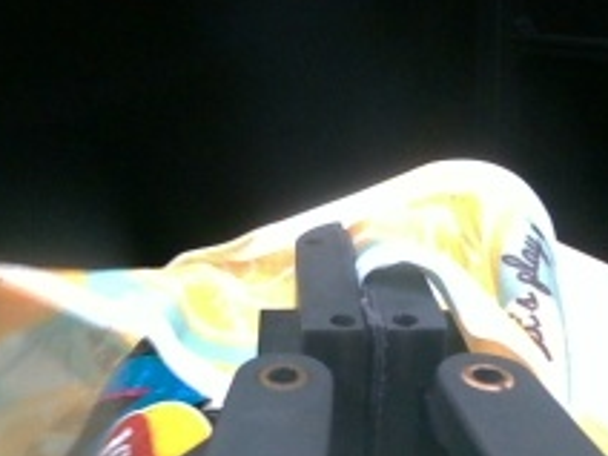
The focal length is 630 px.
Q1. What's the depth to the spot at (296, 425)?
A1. 6.1 centimeters.

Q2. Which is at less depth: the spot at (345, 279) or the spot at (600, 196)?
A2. The spot at (345, 279).

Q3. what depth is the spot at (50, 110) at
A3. 118.5 centimeters.

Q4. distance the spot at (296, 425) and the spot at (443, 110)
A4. 161.7 centimeters.

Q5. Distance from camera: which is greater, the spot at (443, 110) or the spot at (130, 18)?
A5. The spot at (443, 110).

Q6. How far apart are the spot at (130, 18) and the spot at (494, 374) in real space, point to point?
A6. 126.2 centimeters.

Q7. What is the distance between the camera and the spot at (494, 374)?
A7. 7.3 centimeters.

